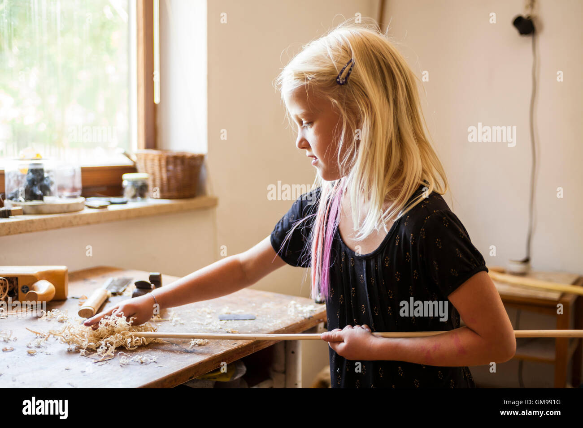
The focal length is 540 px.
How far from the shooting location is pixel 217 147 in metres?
2.12

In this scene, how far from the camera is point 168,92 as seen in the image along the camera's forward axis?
2150mm

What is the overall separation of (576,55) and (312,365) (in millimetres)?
1852

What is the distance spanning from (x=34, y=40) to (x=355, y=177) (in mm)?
1293

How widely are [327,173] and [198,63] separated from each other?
1.16m

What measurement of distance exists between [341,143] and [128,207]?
3.31 feet

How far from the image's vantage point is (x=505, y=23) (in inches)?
98.9

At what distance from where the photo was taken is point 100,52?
1969 mm

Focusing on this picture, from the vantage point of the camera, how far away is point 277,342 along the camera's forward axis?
1.37m

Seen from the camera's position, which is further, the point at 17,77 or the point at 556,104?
the point at 556,104

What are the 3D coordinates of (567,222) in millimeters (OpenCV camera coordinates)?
(1249, 39, 2441)

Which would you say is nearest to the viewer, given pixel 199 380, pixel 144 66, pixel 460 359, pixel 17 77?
pixel 460 359

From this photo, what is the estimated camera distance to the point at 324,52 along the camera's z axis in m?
1.06

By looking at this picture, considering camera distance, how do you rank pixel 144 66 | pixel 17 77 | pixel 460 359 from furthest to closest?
pixel 144 66, pixel 17 77, pixel 460 359

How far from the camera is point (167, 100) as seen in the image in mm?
2156

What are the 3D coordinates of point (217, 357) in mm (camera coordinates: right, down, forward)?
(-140, 272, 1024)

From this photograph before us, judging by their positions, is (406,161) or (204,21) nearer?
(406,161)

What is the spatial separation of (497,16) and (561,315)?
1.39 metres

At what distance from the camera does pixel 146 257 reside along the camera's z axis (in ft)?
6.39

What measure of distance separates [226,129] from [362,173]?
1205mm

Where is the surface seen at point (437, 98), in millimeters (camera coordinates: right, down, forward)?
(740, -586, 2730)

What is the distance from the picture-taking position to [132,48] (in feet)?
6.87

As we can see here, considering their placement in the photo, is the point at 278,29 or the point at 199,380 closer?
the point at 199,380
